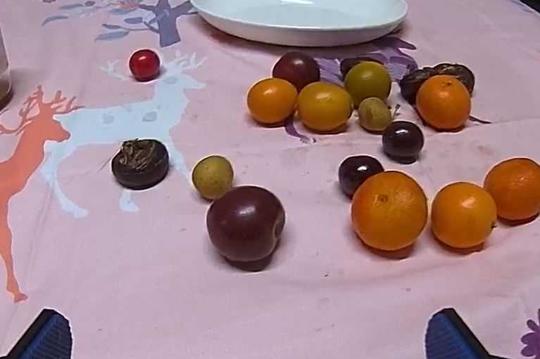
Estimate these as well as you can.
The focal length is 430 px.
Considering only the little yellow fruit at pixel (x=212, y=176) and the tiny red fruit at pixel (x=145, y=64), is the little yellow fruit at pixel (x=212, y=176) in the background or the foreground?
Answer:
The foreground.
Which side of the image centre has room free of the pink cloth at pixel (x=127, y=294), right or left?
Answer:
Right.
